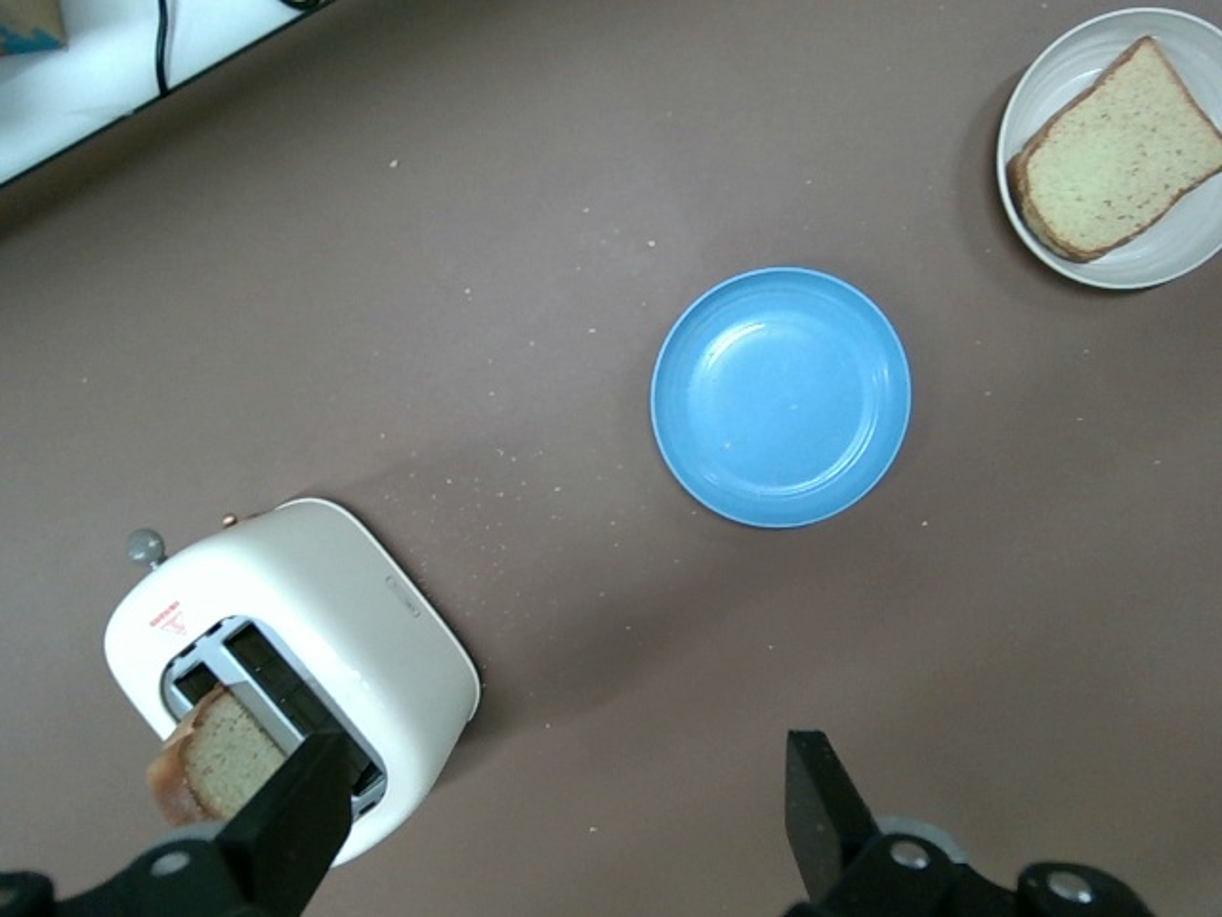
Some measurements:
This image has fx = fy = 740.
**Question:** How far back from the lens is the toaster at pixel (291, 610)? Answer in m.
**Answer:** About 0.452 m from the camera.

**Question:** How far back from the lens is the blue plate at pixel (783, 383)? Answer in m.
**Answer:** About 0.577 m from the camera.

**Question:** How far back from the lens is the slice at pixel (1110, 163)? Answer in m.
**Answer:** About 0.551 m from the camera.

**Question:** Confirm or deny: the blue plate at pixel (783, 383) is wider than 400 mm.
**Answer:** no

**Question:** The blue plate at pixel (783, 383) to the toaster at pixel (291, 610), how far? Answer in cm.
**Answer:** Best guess: 38.5 cm.

